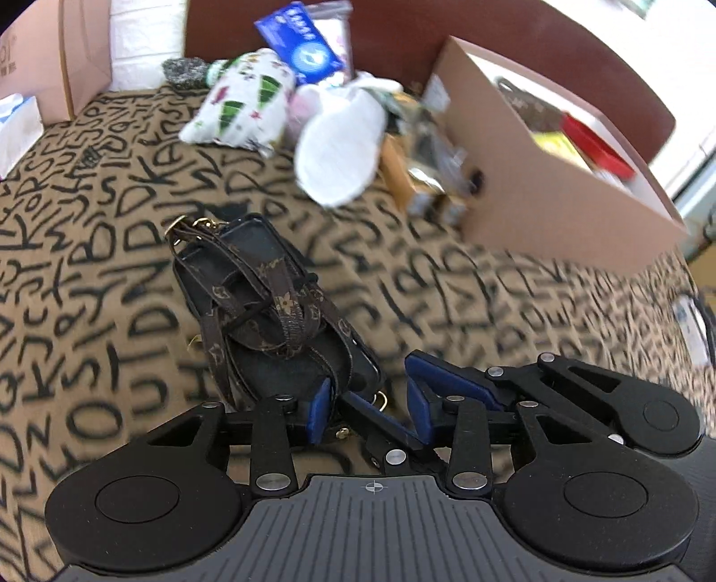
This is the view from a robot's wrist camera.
Q1. what is distance of the printed pouch at pixel (241,102) to the camera
(A) 400 mm
(B) 1140 mm
(C) 675 mm
(D) 236 mm
A1. D

Q2. what is distance of the blue packet at pixel (300,42) to the camera
(A) 439 mm
(B) 278 mm
A2. B

Q3. what is distance of the white slipper at pixel (340,143) to the camera
(A) 125 mm
(B) 28 mm
(C) 59 mm
(D) 265 mm
A3. D

Q4. what is distance of pixel (424,26) to the camera
(A) 309 mm
(B) 487 mm
(C) 767 mm
(D) 1208 mm
A4. A

Q5. what is distance of the cardboard box at pixel (550,179) to the camera
(A) 108 mm
(B) 215 mm
(C) 854 mm
(D) 429 mm
A5. B

Q6. what is distance of pixel (645,315) to the camera
(A) 189 mm
(B) 336 mm
A6. B

